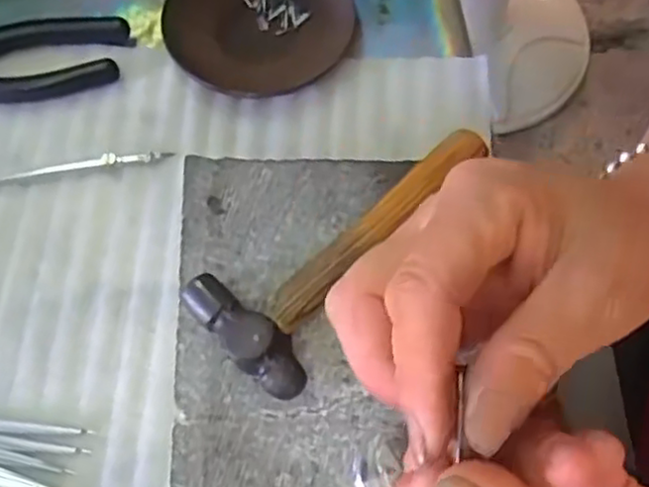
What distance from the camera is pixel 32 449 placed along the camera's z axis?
33.0cm

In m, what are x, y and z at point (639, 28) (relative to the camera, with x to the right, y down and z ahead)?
(0.524, -0.358, 1.130)

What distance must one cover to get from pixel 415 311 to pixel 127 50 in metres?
0.327

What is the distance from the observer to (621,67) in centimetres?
108.8

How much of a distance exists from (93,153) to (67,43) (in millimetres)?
77

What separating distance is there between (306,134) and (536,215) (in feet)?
0.771

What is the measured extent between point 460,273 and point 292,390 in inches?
4.79

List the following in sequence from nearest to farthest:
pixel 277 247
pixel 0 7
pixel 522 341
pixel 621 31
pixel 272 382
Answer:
pixel 522 341 → pixel 272 382 → pixel 277 247 → pixel 0 7 → pixel 621 31

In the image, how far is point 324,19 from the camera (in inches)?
17.23

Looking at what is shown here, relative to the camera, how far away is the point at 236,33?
0.432 metres

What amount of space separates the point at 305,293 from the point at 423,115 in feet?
0.559

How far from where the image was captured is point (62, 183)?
0.394m

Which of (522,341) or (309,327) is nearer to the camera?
(522,341)

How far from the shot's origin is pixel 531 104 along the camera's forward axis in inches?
43.18

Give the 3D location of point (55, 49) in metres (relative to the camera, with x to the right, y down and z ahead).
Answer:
(-0.166, -0.119, 0.424)

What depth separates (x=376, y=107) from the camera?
0.411 m

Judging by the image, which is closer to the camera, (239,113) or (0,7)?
(239,113)

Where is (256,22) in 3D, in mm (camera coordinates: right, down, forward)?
(-44, -142, 438)

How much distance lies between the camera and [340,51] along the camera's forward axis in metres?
0.420

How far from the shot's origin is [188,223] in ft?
1.053

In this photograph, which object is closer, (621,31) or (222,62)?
(222,62)

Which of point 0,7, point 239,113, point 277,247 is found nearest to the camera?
point 277,247

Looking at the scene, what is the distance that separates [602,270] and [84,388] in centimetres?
26.2
